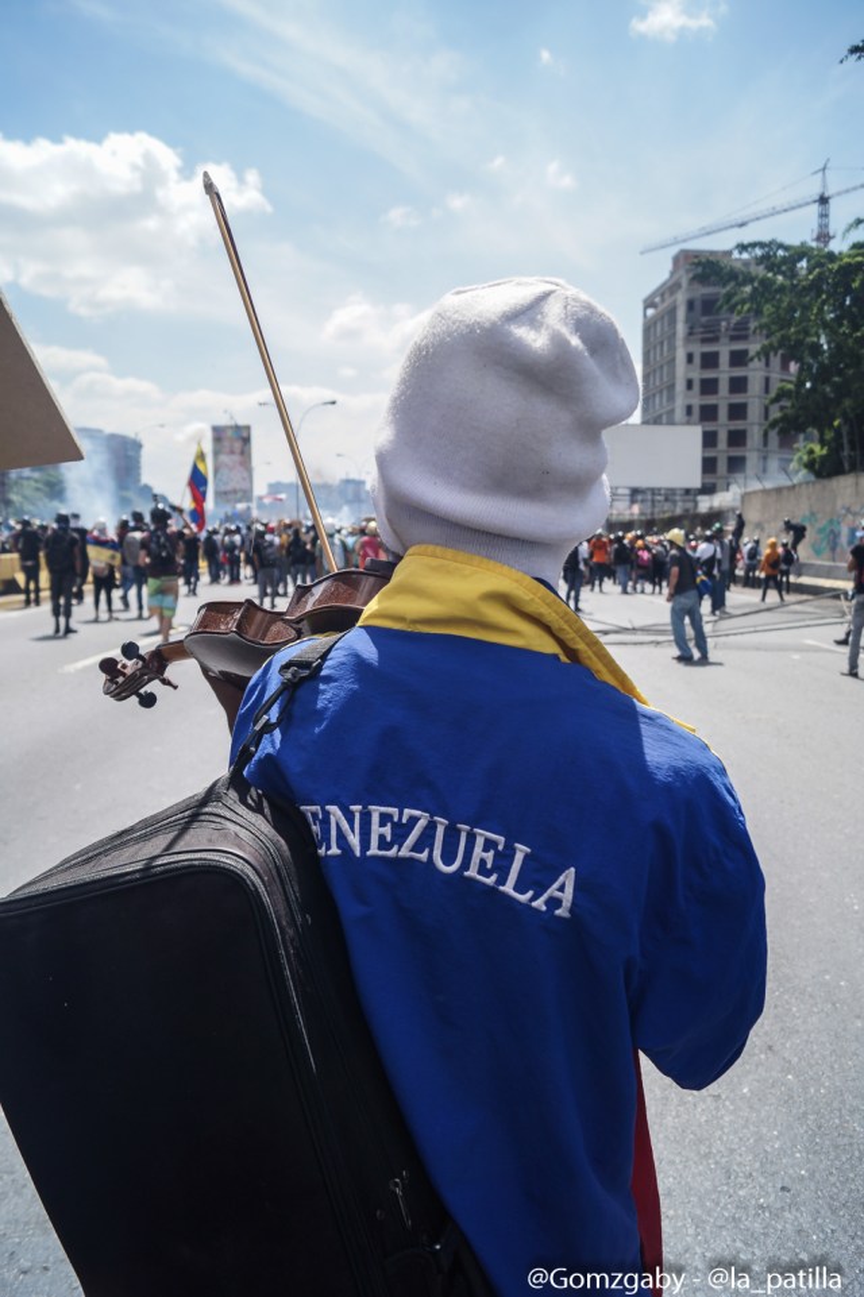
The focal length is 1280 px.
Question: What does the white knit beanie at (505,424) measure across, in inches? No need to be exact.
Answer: 9 in wide.

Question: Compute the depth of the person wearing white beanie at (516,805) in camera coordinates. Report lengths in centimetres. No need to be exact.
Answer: Estimated at 116 cm.

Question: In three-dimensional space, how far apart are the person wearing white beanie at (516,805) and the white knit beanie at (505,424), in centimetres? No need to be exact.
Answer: 36 cm or so.

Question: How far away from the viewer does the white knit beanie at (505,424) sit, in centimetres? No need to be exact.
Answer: Close to 122 cm.

